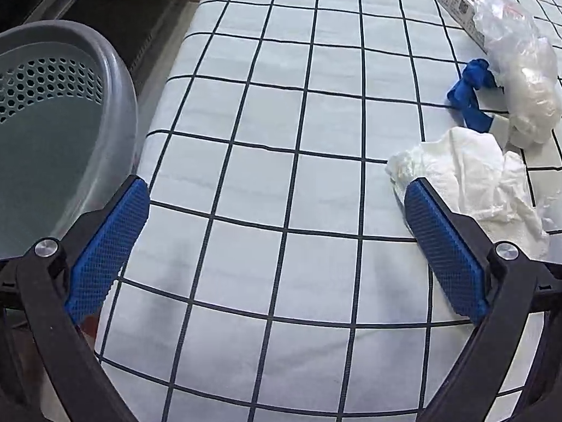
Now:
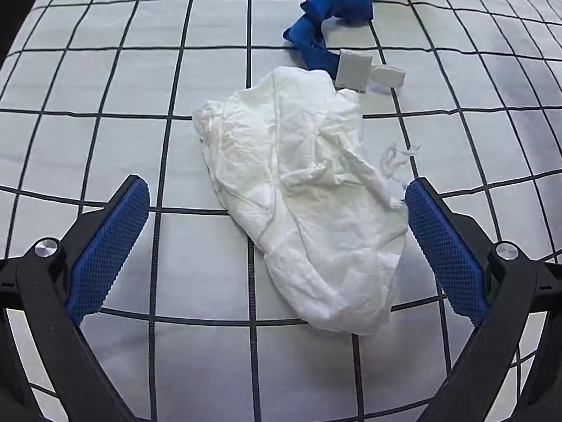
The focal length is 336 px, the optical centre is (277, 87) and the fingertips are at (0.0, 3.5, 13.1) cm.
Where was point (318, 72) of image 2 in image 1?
[488, 135]
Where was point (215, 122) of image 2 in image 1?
[415, 169]
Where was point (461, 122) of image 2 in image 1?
out of view
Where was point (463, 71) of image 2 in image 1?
out of view
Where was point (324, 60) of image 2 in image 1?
[478, 121]
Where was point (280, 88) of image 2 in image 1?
[462, 146]
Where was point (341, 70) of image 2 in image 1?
[492, 131]
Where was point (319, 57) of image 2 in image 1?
[475, 117]
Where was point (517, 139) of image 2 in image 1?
out of view
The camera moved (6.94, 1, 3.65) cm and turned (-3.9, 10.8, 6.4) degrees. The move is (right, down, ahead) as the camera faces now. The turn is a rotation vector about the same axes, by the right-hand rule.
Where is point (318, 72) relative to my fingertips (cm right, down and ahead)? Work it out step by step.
In image 1: (488, 135)
Lens distortion: too large to triangulate
Estimated depth: about 14.1 cm
Right of the camera = (x - centre x) * depth / focal length = (318 - 277) * 14.1 / 336 = 1.7 cm
Down from the camera = (y - centre y) * depth / focal length = (72 - 87) * 14.1 / 336 = -0.6 cm
From the fingertips = (right, down, depth) - fingertips = (1.7, -0.6, 14.1) - (0.0, 3.5, 13.1) = (1.7, -4.1, 1.0) cm
Between the fingers? no
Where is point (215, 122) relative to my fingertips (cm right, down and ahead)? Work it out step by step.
In image 1: (415, 169)
Lens distortion: too large to triangulate
Estimated depth: about 13.8 cm
Right of the camera = (x - centre x) * depth / focal length = (215 - 277) * 13.8 / 336 = -2.5 cm
Down from the camera = (y - centre y) * depth / focal length = (122 - 87) * 13.8 / 336 = 1.4 cm
From the fingertips = (right, down, depth) - fingertips = (-2.5, 1.4, 13.8) - (0.0, 3.5, 13.1) = (-2.5, -2.1, 0.7) cm
Between the fingers? maybe
